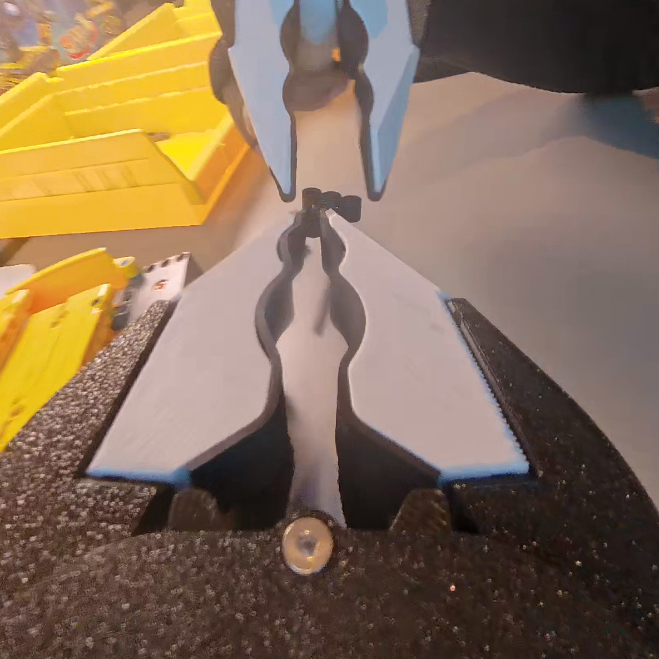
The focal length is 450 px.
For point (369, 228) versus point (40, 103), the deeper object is point (40, 103).
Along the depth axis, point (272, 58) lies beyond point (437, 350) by 7.4 centimeters.
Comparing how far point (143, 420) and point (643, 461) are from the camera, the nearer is point (143, 420).
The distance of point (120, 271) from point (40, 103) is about 46.2 centimeters.
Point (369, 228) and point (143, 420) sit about 28.5 centimeters from each other.
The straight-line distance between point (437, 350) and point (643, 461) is 16.6 centimeters.
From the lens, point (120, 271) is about 20.9 centimeters away.
